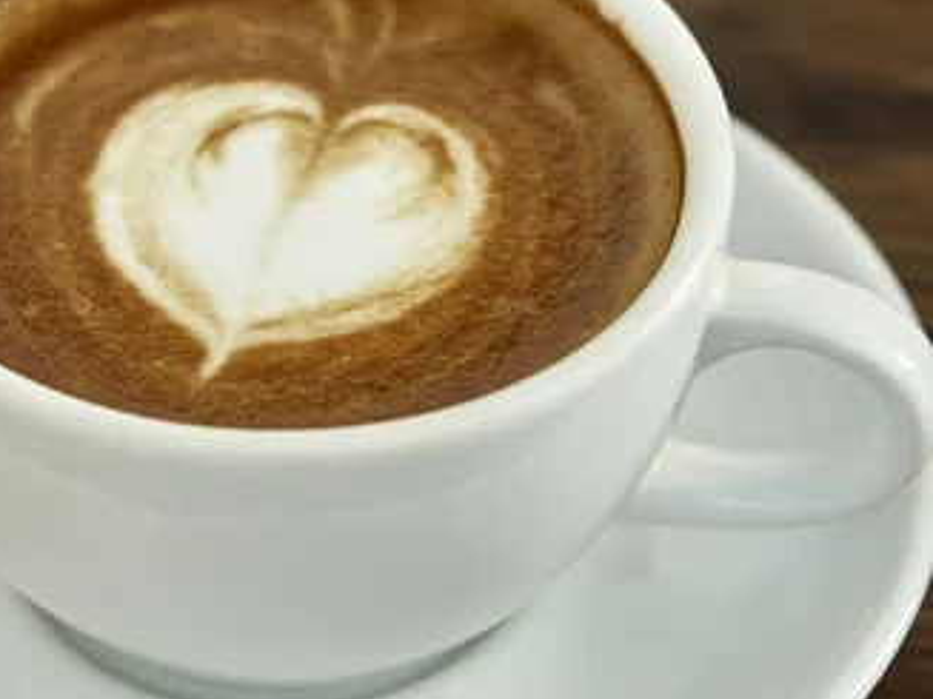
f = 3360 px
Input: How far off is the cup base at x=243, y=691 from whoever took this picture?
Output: It's roughly 36.1 cm from the lens.
